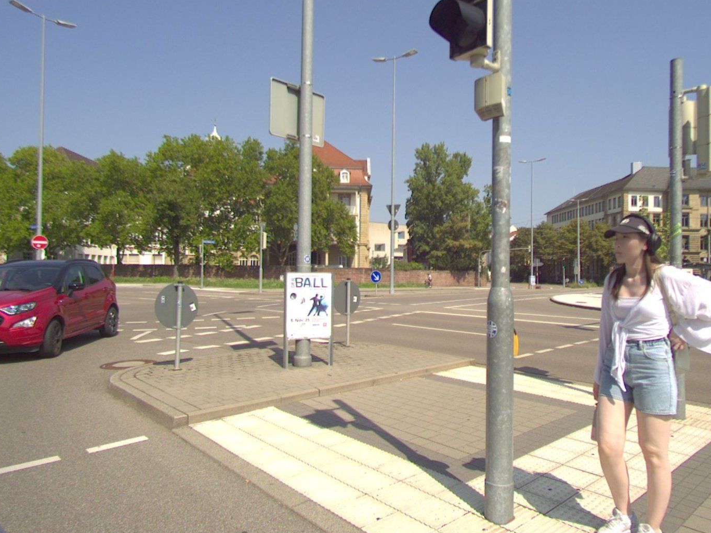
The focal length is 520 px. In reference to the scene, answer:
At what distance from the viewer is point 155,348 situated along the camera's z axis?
33.1 feet

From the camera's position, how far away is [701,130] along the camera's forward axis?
16.7ft

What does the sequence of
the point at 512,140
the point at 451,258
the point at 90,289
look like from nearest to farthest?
the point at 512,140
the point at 90,289
the point at 451,258

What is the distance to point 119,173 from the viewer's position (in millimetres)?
67508

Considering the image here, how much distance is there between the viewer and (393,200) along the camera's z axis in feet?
87.9

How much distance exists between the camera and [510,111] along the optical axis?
2.89 meters

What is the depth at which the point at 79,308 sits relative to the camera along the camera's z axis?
32.8ft

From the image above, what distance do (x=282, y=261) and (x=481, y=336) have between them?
61345 millimetres

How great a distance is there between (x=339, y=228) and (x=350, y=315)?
60302mm

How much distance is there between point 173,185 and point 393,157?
114 feet

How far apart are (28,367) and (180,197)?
4401 centimetres

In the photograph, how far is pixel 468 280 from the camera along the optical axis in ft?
258

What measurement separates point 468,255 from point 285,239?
27344 mm

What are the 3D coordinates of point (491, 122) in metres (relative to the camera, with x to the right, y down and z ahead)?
(0.80, -0.82, 2.99)

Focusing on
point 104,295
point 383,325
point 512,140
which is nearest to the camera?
point 512,140

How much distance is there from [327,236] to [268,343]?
64546mm

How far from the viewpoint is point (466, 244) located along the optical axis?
75859 millimetres

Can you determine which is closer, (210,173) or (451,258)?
(210,173)

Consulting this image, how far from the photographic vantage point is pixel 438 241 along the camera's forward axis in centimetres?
7795

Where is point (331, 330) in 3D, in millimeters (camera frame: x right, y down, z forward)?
(-315, 848, 7135)

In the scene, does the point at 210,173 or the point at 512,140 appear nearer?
the point at 512,140

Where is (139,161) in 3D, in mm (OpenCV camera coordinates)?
(-28202, -13341, 69542)

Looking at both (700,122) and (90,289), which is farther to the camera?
(90,289)
